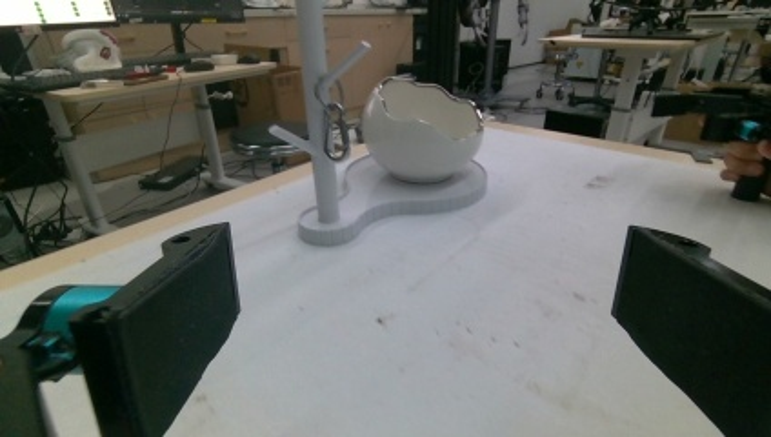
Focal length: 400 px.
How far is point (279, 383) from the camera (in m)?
0.220
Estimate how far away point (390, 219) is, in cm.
39.9
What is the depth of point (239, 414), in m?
0.203
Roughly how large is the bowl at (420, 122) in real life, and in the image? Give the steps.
Real size ≈ 12.4 cm
Edge pixels: (366, 107), (471, 157)
Size in the image = sqrt((471 - 366)^2 + (157 - 107)^2) = 116 px
